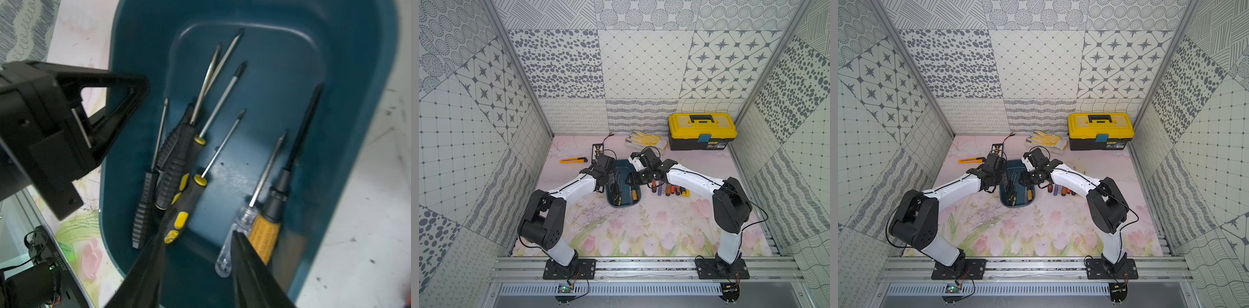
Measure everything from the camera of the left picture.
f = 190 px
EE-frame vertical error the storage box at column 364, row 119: up 5.7 cm
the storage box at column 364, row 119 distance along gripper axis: 1.8 cm
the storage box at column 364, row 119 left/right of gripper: right
